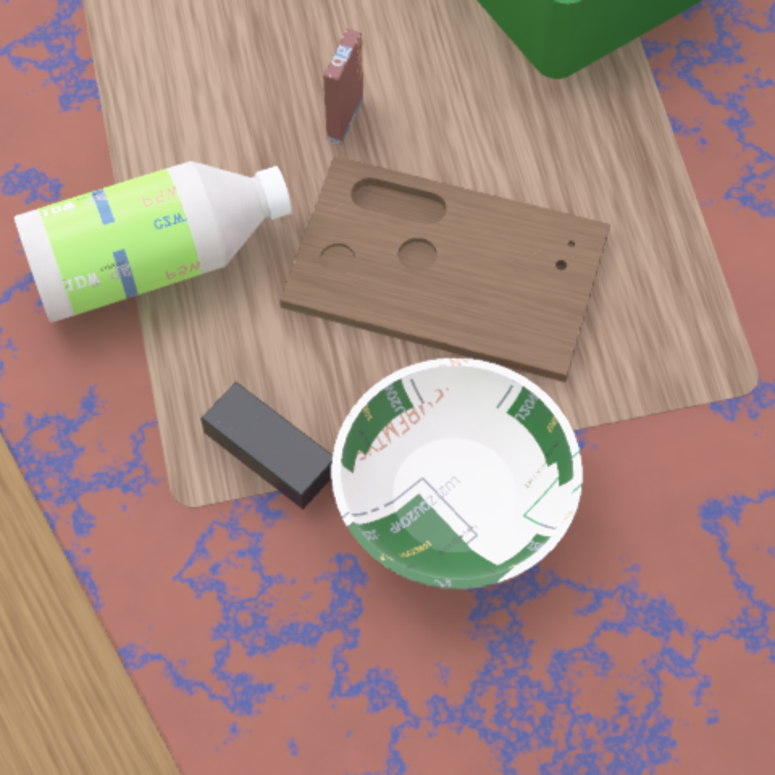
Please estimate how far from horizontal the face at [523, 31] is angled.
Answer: About 90 deg
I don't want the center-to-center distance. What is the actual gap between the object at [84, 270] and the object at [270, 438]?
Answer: About 75 mm
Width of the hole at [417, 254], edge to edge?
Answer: About 24 mm
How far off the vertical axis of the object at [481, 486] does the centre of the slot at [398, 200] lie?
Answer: About 200 mm
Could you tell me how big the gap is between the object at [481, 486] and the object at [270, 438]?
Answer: About 9 mm
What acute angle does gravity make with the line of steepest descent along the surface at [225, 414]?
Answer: About 90 deg
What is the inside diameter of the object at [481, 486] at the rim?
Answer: About 130 mm
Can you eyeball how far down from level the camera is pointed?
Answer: About 64 deg
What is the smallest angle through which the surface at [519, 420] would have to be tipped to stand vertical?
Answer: About 42 deg
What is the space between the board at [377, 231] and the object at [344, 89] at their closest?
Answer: About 14 mm
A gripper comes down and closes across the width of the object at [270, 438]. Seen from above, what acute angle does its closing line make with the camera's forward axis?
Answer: About 39 deg
